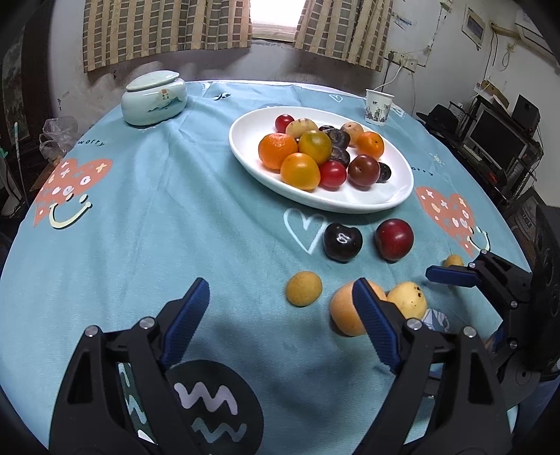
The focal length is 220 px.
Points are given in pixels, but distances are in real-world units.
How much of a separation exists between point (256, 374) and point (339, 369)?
59 millimetres

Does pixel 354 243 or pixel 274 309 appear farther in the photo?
pixel 354 243

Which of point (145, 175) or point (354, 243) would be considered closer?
point (354, 243)

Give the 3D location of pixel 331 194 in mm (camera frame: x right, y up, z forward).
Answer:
(58, 31, 236)

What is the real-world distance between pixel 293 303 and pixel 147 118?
0.37m

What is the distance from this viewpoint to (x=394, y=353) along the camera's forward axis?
0.201 feet

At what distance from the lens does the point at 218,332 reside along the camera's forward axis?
13.1 centimetres

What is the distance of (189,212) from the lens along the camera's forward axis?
7.69 inches

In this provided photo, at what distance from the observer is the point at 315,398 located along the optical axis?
10.7cm

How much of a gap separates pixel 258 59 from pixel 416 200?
3.227ft

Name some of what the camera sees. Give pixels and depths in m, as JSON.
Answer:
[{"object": "tabletop", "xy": [147, 217], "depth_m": 0.182}, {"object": "white oval plate", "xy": [392, 203], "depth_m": 0.197}]

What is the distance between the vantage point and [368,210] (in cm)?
19.4

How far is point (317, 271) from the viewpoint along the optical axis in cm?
17.6

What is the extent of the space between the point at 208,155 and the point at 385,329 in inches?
10.49

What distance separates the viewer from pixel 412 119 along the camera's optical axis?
1.772 ft

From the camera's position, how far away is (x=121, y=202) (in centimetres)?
18.7

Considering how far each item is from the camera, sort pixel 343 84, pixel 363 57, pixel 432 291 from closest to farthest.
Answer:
pixel 432 291 < pixel 363 57 < pixel 343 84

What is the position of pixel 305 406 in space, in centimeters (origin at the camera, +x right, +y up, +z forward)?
(1.7, -12.2, 10.3)
